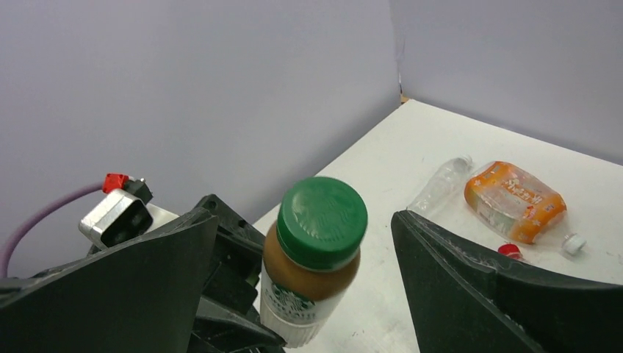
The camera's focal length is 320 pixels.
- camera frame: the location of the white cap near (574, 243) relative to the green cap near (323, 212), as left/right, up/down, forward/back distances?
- 418 mm right, 91 mm down, 366 mm forward
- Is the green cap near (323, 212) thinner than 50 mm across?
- yes
